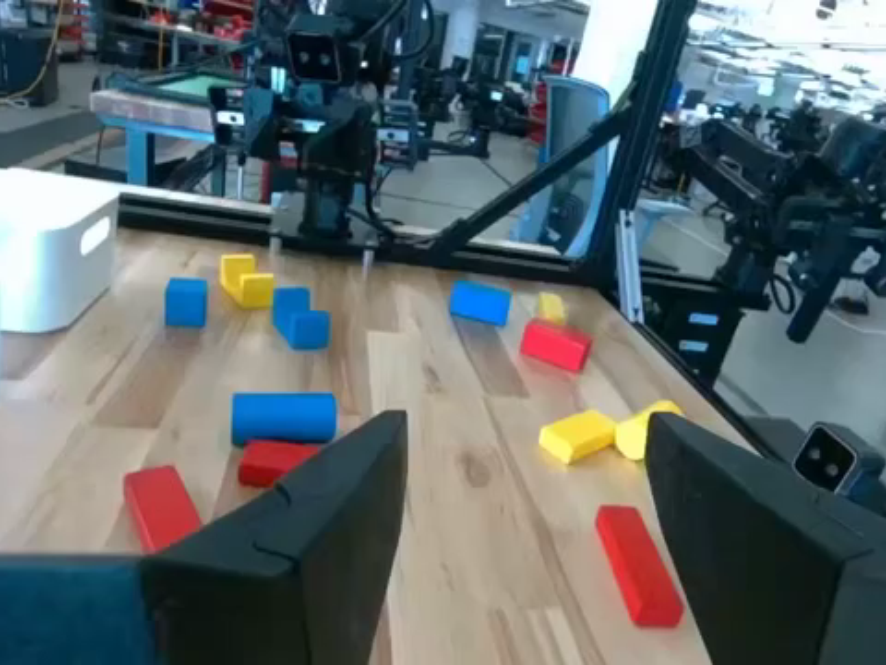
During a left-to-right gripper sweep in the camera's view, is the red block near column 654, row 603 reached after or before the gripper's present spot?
after
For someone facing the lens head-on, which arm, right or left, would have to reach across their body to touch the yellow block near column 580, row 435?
right
